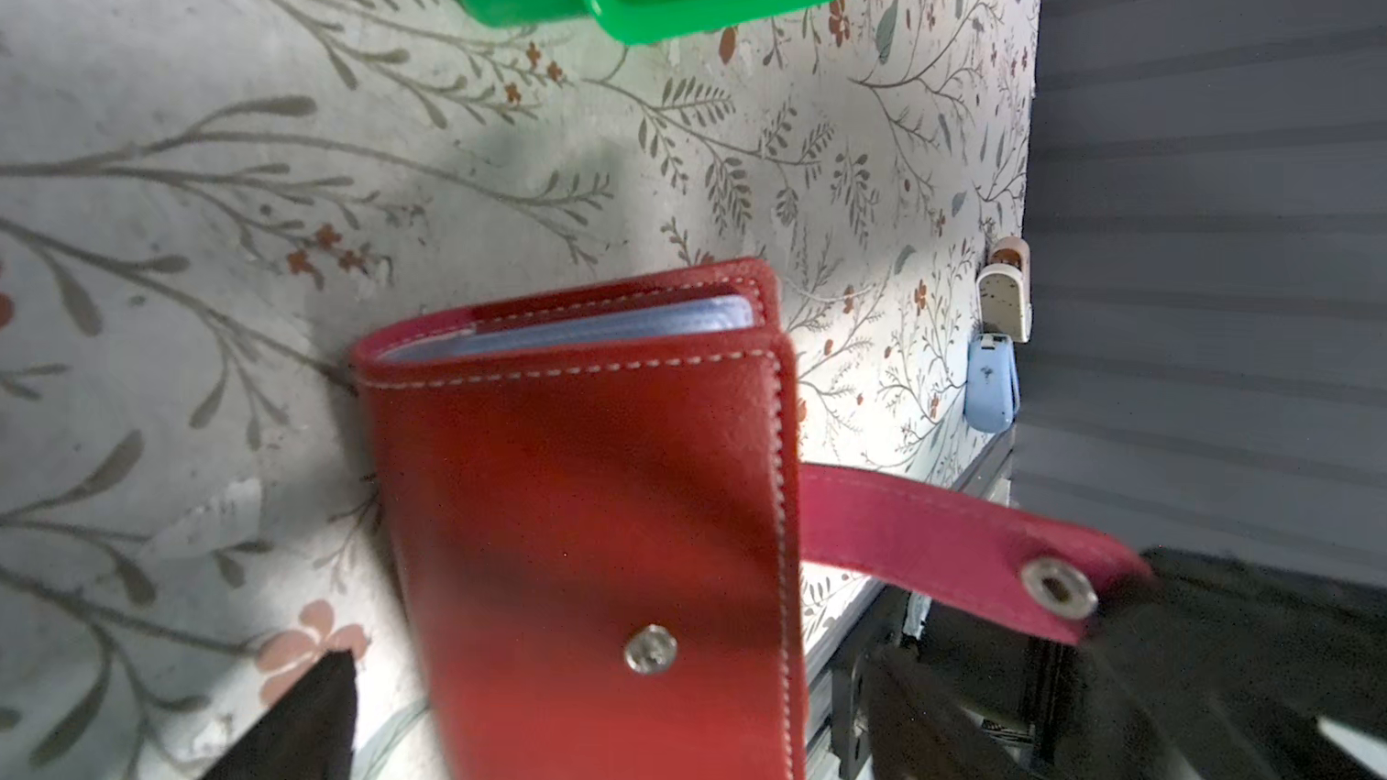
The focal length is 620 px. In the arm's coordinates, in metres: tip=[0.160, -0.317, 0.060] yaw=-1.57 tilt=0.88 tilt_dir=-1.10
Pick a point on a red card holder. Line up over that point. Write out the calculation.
Red card holder: pixel (587, 544)
Spot straight below the gripper: (522, 640)
Gap right in the image: about 0.005 m
Gap up in the image: about 0.018 m
Image right, in the arm's axes = (cos(yaw), sin(yaw)) = (cos(-1.57), sin(-1.57)) = (0.001, -1.000)
Image up, in the arm's axes = (-sin(yaw), cos(yaw)) = (1.000, 0.001)
Move = gap right * image right + gap up * image up = 0.005 * (0.001, -1.000) + 0.018 * (1.000, 0.001) = (0.018, -0.005) m
Target = tip + move = (0.160, -0.317) + (0.018, -0.005) = (0.178, -0.322) m
Distance to move = sqrt(0.018^2 + (-0.005)^2) = 0.019 m
Lined up to begin with (within 0.02 m)? 0.019 < 0.02, so yes
